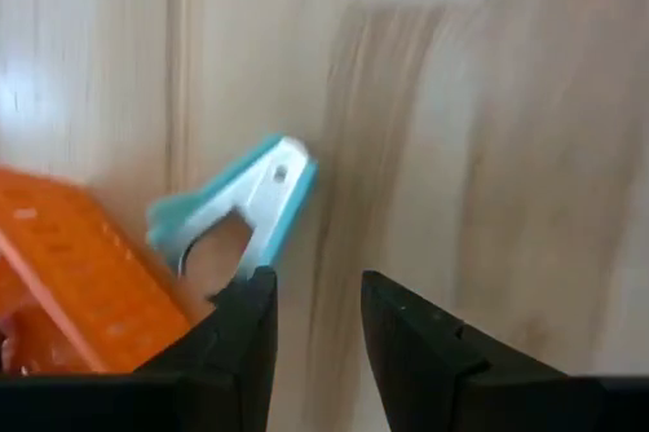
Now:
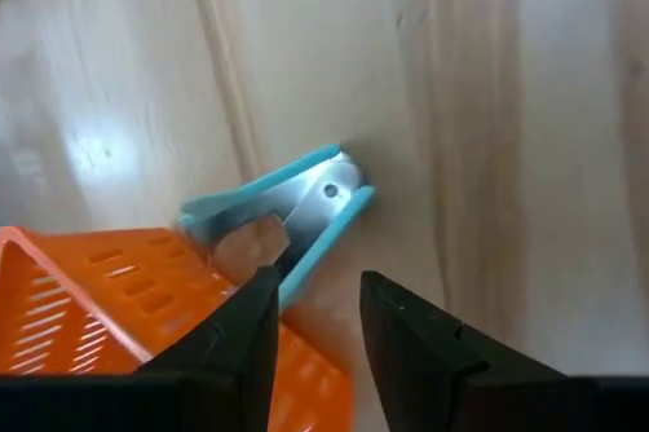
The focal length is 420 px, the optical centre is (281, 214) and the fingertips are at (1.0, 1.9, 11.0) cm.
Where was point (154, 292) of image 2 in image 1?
[59, 240]
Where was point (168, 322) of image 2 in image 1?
[70, 266]
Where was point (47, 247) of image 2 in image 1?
out of view
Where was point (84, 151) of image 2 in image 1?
[12, 90]
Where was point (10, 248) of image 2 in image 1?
out of view
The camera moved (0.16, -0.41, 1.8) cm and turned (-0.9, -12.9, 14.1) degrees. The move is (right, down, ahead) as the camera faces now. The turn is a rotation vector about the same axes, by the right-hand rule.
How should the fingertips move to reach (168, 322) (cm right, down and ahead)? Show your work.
In image 1: (70, 266)
Lens distortion: small
With the camera's turn undone = (70, 266) rotated by (0.9, 12.9, -14.1) degrees = (194, 291)
Disparity in y = 291 - 322 = -31 px
Pixels from centre = 291 - 214 = 77 px
Depth = (focal length * move down - pixels from centre * move ahead) / disparity = (420 * (-0.41) - 77 * 1.8) / (-31) = (-172.2 - 138.6) / (-31) = -310.8 / (-31) = 10.0 cm
Right of the camera = (x - centre x) * depth / focal length = (168 - 281) * 10.0 / 420 = -2.7 cm
Down from the camera = (y - centre y) * depth / focal length = (322 - 214) * 10.0 / 420 = 2.6 cm
Offset = (right, down, depth) - fingertips = (-2.7, 2.6, 10.0) - (1.0, 1.9, 11.0) = (-3.7, 0.7, -1.0) cm
Would closing now pinch that exact spot? maybe
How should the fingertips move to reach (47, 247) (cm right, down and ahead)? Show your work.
In image 1: out of view, so can't triangulate
Depth by eye ~ 10.5 cm
Right of the camera = (x - centre x) * depth / focal length = (47 - 281) * 10.5 / 420 = -5.8 cm
Down from the camera = (y - centre y) * depth / focal length = (247 - 214) * 10.5 / 420 = 0.8 cm
Offset = (right, down, depth) - fingertips = (-5.8, 0.8, 10.5) - (1.0, 1.9, 11.0) = (-6.8, -1.1, -0.5) cm
Would closing now pinch that exact spot? no
